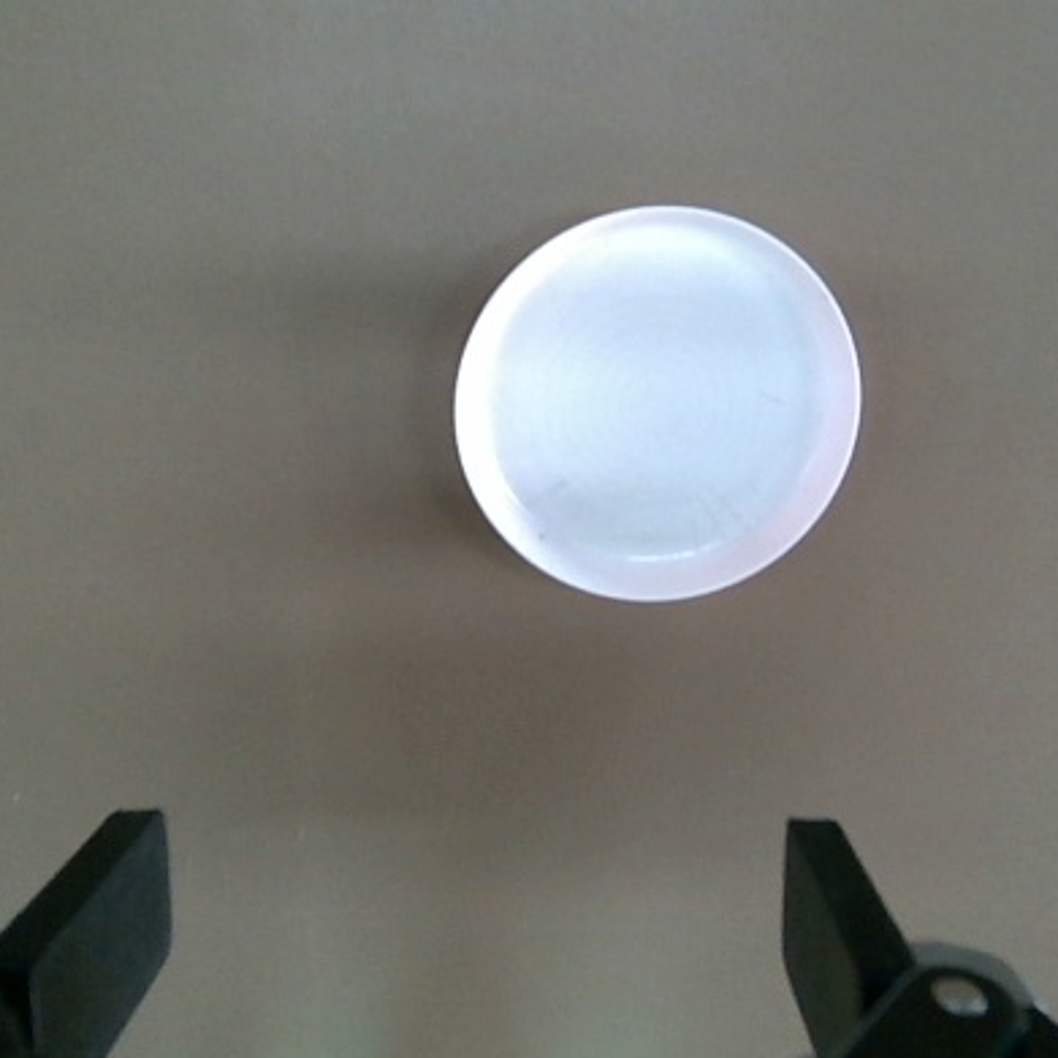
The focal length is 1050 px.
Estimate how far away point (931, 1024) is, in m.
0.101
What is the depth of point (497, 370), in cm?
48.0
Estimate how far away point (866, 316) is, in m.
0.488
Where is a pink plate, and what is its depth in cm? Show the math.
Position in the image: (660, 405)
Endpoints: (454, 404), (861, 404)
Span in pixels = 861 − 454 = 407 px
Actual span ≈ 18.7 cm
Distance from the camera = focal length × actual span / span in pixels = 1050 × 18.7 / 407 = 48.2 cm
